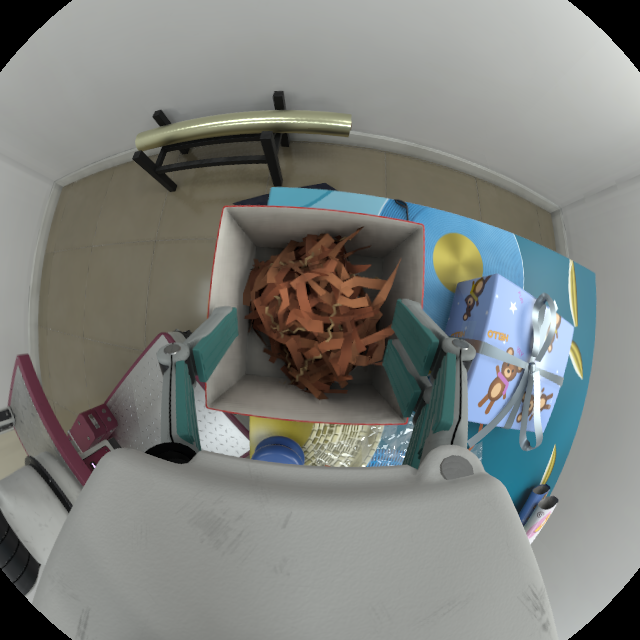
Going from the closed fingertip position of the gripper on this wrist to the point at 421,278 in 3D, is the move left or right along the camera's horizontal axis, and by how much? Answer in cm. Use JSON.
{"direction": "right", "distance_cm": 6.7}

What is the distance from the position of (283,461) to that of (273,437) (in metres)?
0.03

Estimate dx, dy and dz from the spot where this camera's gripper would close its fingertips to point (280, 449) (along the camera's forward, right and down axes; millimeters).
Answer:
(74, -33, 112)

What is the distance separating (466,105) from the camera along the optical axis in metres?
0.55

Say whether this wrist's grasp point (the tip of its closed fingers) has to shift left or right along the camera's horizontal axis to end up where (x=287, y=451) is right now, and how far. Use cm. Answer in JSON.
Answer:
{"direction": "left", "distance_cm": 2.7}

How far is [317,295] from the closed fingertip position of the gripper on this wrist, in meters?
0.05

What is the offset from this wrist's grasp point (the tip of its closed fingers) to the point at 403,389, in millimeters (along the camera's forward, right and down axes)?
(-18, 45, 25)

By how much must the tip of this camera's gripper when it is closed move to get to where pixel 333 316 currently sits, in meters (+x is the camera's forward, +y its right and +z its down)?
(0.034, 0.013, -0.011)

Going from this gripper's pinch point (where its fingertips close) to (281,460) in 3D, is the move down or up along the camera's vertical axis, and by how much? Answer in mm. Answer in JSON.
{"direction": "down", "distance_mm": 123}

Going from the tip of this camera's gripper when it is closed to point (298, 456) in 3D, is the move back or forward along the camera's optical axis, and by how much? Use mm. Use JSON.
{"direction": "forward", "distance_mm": 78}

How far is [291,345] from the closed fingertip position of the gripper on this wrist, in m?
0.06

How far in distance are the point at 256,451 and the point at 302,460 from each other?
0.165 feet

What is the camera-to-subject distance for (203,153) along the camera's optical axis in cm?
94.8

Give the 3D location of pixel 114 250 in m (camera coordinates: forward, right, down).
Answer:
(0.941, -1.098, -0.371)

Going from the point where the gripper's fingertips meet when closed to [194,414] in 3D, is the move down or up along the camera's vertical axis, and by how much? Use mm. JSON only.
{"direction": "down", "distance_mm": 25}

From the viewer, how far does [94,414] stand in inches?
24.42

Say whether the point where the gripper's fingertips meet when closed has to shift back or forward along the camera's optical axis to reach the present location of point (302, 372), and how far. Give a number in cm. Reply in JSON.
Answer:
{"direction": "forward", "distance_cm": 5.4}

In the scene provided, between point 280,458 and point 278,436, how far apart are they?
30mm

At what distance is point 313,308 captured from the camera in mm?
171

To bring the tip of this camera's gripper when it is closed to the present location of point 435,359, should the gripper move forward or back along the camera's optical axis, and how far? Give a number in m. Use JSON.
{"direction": "back", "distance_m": 0.033}
